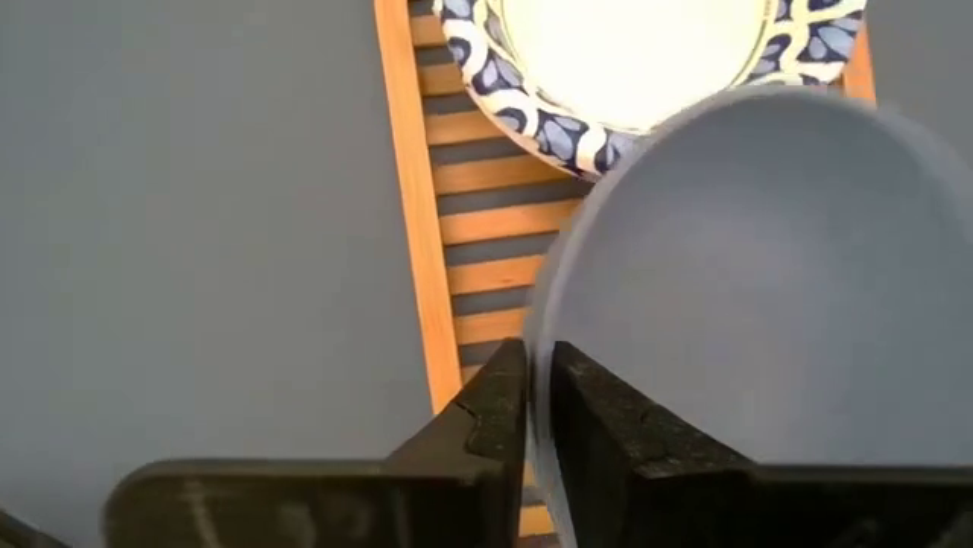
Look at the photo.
The fingertips would draw level with the light blue bowl at [760, 289] after a forward move of 34 millimetres.
Lining the jaws up with the light blue bowl at [760, 289] requires a translation of 68 millimetres to the right and 3 millimetres up.
